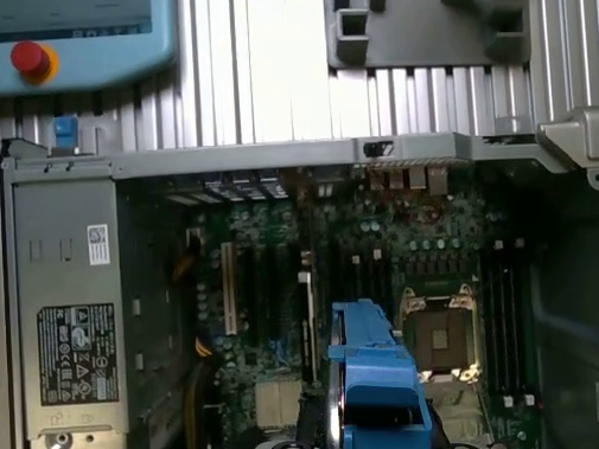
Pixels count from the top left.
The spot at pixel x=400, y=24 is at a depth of 471 mm.
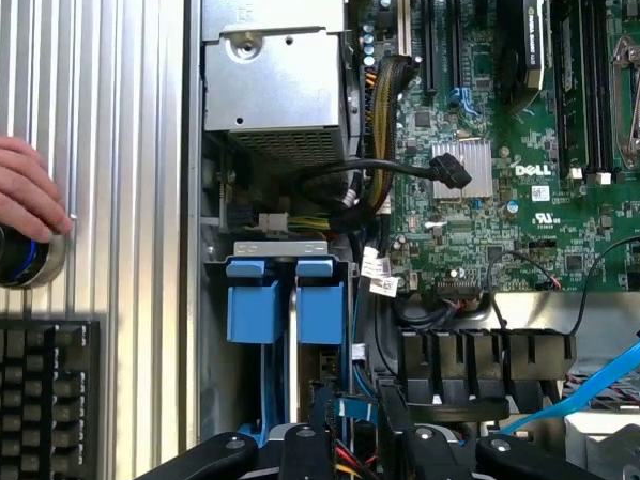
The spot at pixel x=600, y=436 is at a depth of 229 mm.
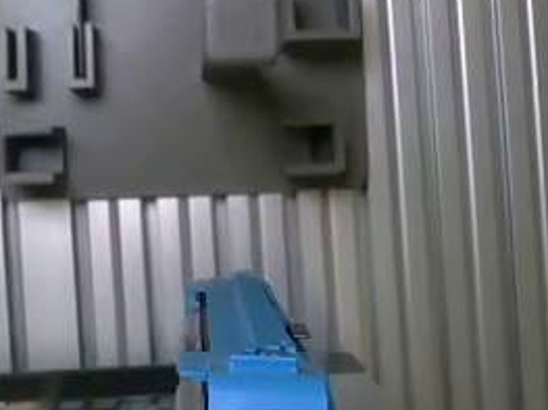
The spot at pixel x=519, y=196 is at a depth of 483 mm.
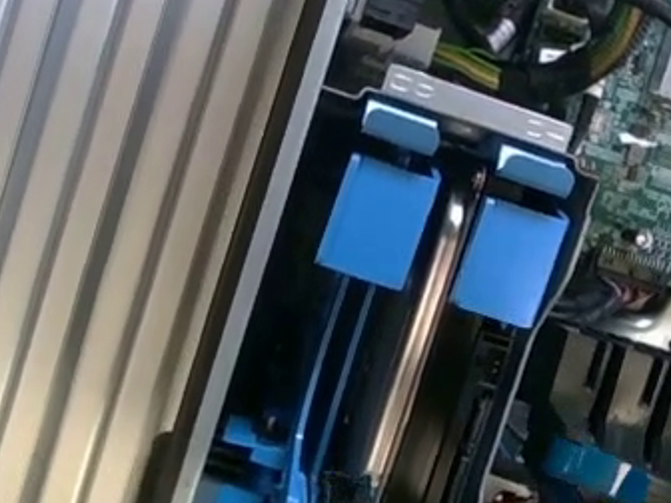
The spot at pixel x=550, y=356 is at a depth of 252 mm.
